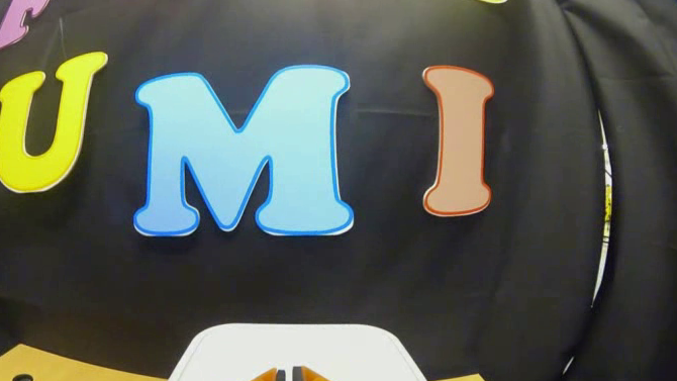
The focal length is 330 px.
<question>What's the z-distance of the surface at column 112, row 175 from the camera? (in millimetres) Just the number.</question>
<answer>430</answer>
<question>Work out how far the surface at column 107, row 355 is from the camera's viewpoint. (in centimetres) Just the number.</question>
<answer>44.2</answer>
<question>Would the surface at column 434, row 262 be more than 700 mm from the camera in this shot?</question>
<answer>no</answer>
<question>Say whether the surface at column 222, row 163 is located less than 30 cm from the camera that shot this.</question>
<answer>no</answer>
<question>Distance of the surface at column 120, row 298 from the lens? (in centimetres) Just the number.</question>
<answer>44.0</answer>
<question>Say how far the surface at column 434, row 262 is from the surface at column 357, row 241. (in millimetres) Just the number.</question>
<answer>152</answer>
